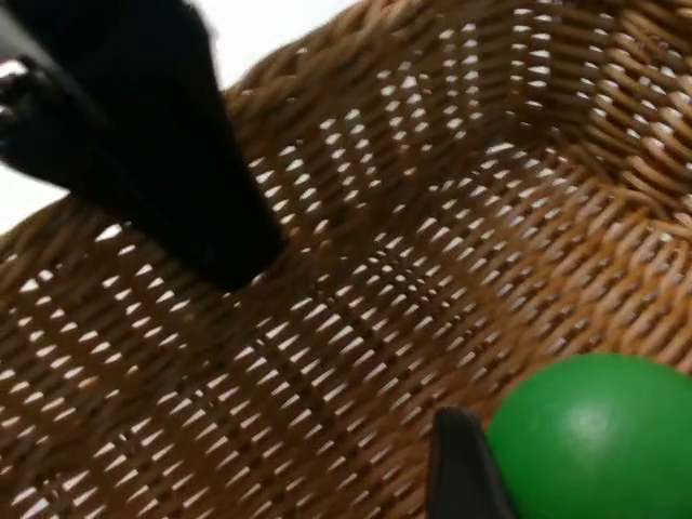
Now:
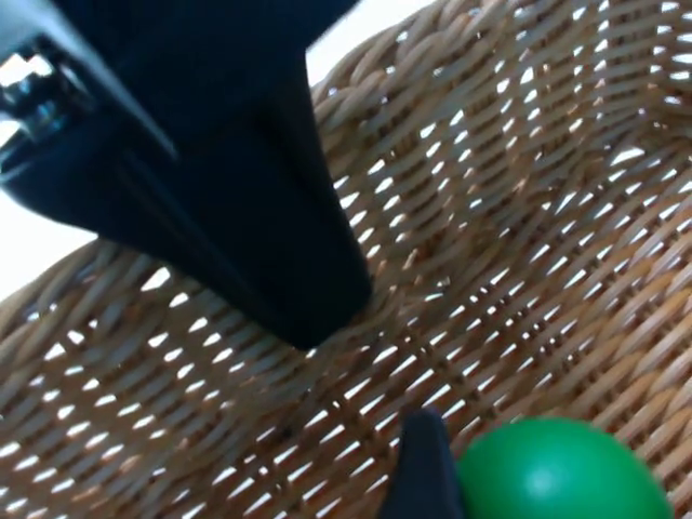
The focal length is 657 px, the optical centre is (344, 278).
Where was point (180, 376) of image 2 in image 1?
[128, 312]
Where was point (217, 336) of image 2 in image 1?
[160, 281]
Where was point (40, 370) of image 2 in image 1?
[17, 299]
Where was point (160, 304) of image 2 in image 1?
[112, 252]
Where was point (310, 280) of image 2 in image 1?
[231, 235]
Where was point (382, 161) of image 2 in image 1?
[291, 146]
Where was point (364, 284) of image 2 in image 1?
[277, 240]
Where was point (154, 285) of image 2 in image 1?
[106, 237]
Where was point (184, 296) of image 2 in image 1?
[131, 246]
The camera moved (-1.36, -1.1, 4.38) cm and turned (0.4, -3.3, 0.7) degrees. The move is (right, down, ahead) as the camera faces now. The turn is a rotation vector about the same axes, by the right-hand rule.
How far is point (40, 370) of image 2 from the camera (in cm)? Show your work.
Same point in image 1: (17, 299)
Lens distortion: small
Without the rotation = (17, 299) rotated by (-0.4, 3.3, -0.7) degrees = (63, 307)
Disparity in y = 307 − 370 = -63 px
Pixels from centre = 307 − 278 = 29 px
Depth = (focal length × move down − pixels from centre × move ahead) ÷ disparity = (657 × (-1.1) − 29 × 4.38) ÷ (-63) = (-722.7 − 127.02) ÷ (-63) = -849.72 ÷ (-63) = 13.5 cm
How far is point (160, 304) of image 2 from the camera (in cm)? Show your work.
Same point in image 1: (112, 252)
Lens distortion: small
Without the rotation = (112, 252) rotated by (-0.4, 3.3, -0.7) degrees = (154, 260)
Disparity in y = 260 − 304 = -44 px
Pixels from centre = 260 − 278 = -18 px
Depth = (focal length × move down − pixels from centre × move ahead) ÷ disparity = (657 × (-1.1) − (-18) × 4.38) ÷ (-44) = (-722.7 − (-78.84)) ÷ (-44) = -643.86 ÷ (-44) = 14.6 cm
